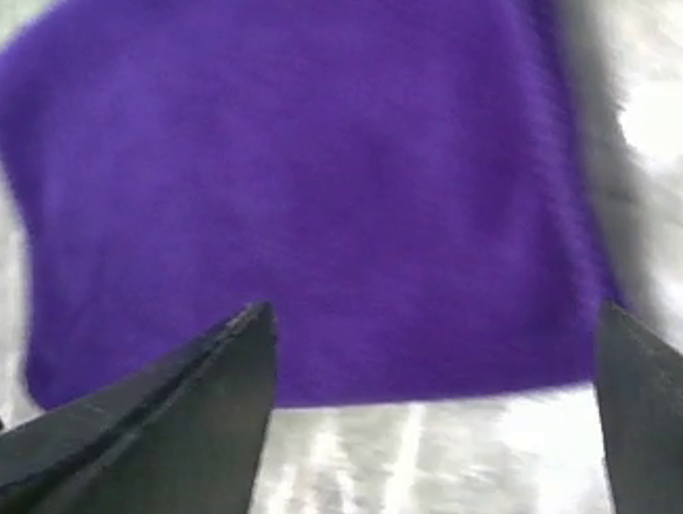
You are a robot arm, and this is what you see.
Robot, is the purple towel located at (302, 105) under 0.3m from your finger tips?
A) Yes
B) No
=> A)
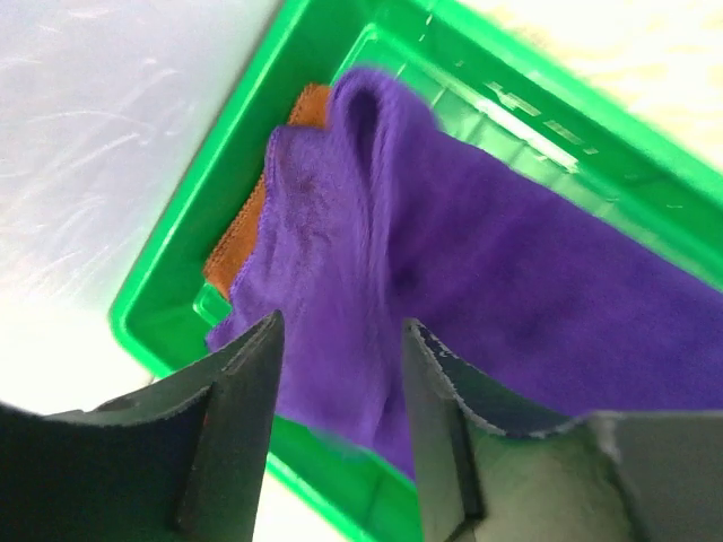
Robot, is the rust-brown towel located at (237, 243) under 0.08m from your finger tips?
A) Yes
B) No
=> B)
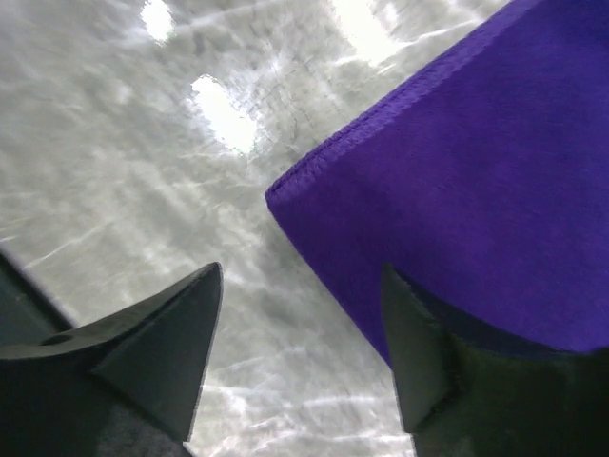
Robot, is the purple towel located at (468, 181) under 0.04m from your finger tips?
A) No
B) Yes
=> A)
